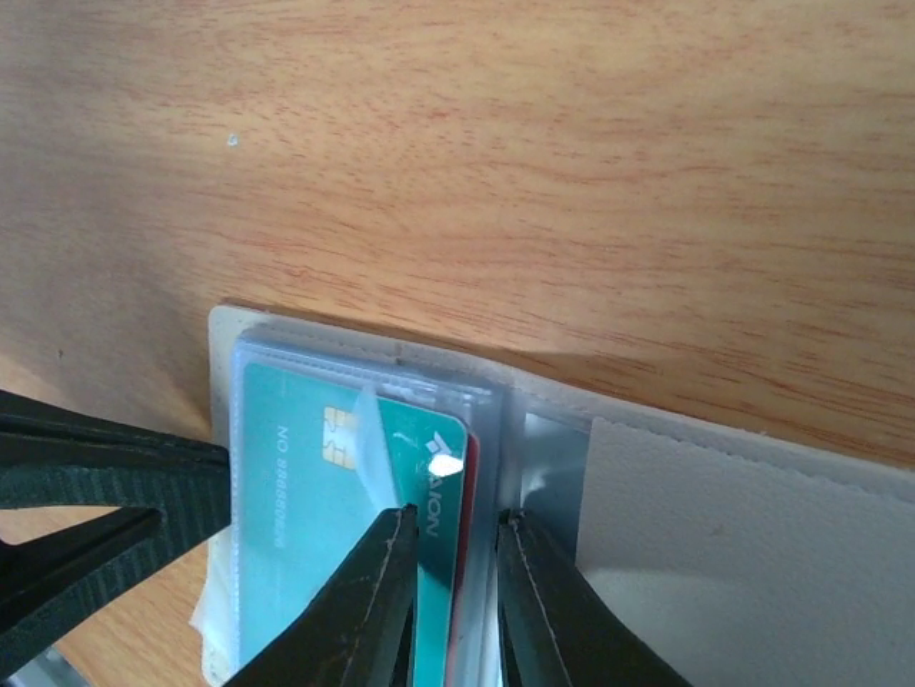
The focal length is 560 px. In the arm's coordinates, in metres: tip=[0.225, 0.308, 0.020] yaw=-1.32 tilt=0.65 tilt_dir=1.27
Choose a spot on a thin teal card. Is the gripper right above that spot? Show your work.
Thin teal card: at (303, 504)
Going straight down, the gripper lands at: (464, 533)
Gap right in the image ≈ -0.038 m
Gap up in the image ≈ -0.003 m
Image right, in the arm's axes = (cos(yaw), sin(yaw)) = (cos(-1.32), sin(-1.32)) = (0.248, -0.969)
Image up, in the arm's axes = (-sin(yaw), cos(yaw)) = (0.969, 0.248)
Move = gap right * image right + gap up * image up = -0.038 * (0.248, -0.969) + (-0.003) * (0.969, 0.248) = (-0.012, 0.036) m
Target = tip + move = (0.225, 0.308) + (-0.012, 0.036) = (0.213, 0.344) m
Length of the move = sqrt((-0.012)^2 + 0.036^2) = 0.038 m
Lined up (within 0.02 m)? 0.038 >= 0.02, so no
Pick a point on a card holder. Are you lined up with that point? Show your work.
Card holder: at (754, 554)
Going straight down, the gripper lands at: (464, 533)
Gap right in the image ≈ 0.043 m
Gap up in the image ≈ 0.004 m
Image right, in the arm's axes = (cos(yaw), sin(yaw)) = (cos(-1.32), sin(-1.32)) = (0.248, -0.969)
Image up, in the arm's axes = (-sin(yaw), cos(yaw)) = (0.969, 0.248)
Move = gap right * image right + gap up * image up = 0.043 * (0.248, -0.969) + 0.004 * (0.969, 0.248) = (0.015, -0.041) m
Target = tip + move = (0.225, 0.308) + (0.015, -0.041) = (0.240, 0.267) m
Length of the move = sqrt(0.015^2 + (-0.041)^2) = 0.044 m
Lined up (within 0.02 m)? 0.044 >= 0.02, so no
